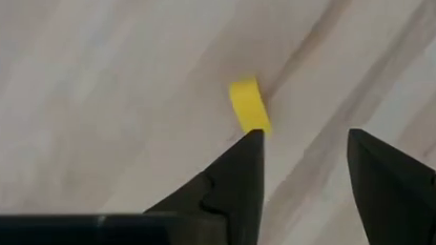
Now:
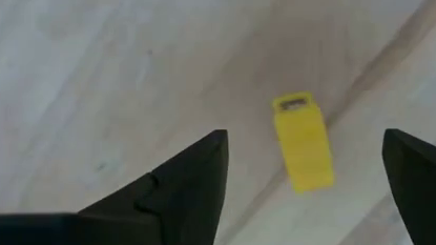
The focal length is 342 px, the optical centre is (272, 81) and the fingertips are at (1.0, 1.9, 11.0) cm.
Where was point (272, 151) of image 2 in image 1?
[229, 118]
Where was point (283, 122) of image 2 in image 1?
[236, 99]
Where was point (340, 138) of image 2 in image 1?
[278, 105]
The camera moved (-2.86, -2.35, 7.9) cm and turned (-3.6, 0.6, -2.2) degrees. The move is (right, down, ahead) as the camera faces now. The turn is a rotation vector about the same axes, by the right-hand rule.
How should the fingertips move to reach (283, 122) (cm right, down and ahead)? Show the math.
In image 1: (236, 99)
Lens distortion: small
Without the rotation = (236, 99) rotated by (3.6, -0.6, 2.2) degrees = (232, 76)
Disparity in x = 232 − 283 = -51 px
Pixels from centre = 232 − 272 = -40 px
Depth = (focal length × move right − pixels from centre × move ahead) ÷ disparity = (342 × (-2.86) − (-40) × 7.9) ÷ (-51) = (-978.12 − (-316)) ÷ (-51) = -662.12 ÷ (-51) = 13.0 cm
Right of the camera = (x − centre x) × depth ÷ focal length = (283 − 272) × 13.0 ÷ 342 = 0.4 cm
Down from the camera = (y − centre y) × depth ÷ focal length = (122 − 81) × 13.0 ÷ 342 = 1.6 cm
Offset = (right, down, depth) − fingertips = (0.4, 1.6, 13.0) − (1.0, 1.9, 11.0) = (-0.6, -0.3, 2.0) cm
Between the fingers? no
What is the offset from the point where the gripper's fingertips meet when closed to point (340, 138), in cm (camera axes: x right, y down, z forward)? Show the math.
In image 1: (278, 105)
Lens distortion: small
Without the rotation = (278, 105) rotated by (3.6, -0.6, 2.2) degrees = (274, 84)
Disparity in x = 274 − 340 = -66 px
Pixels from centre = 274 − 272 = 2 px
Depth = (focal length × move right − pixels from centre × move ahead) ÷ disparity = (342 × (-2.86) − 2 × 7.9) ÷ (-66) = (-978.12 − 15.8) ÷ (-66) = -993.92 ÷ (-66) = 15.1 cm
Right of the camera = (x − centre x) × depth ÷ focal length = (340 − 272) × 15.1 ÷ 342 = 3.0 cm
Down from the camera = (y − centre y) × depth ÷ focal length = (138 − 81) × 15.1 ÷ 342 = 2.5 cm
Offset = (right, down, depth) − fingertips = (3.0, 2.5, 15.1) − (1.0, 1.9, 11.0) = (2.0, 0.6, 4.1) cm
Between the fingers? no
